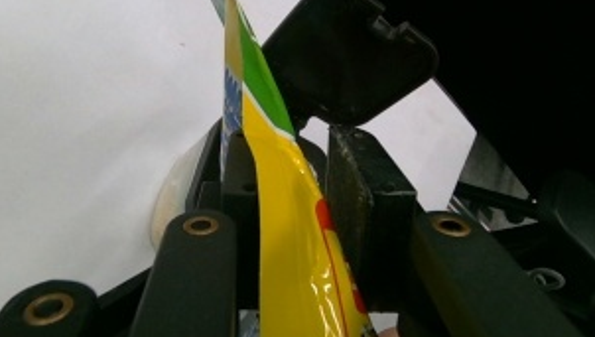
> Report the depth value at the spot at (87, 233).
Approximately 23.9 centimetres.
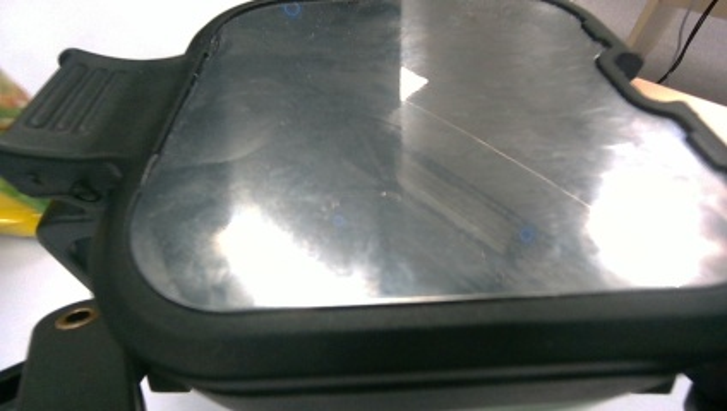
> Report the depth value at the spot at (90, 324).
Approximately 7.0 centimetres.
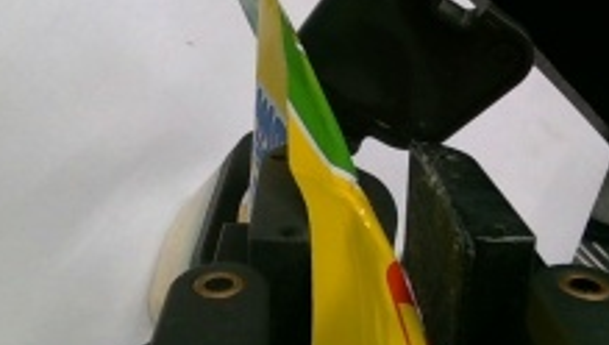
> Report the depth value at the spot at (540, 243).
Approximately 39.5 centimetres.
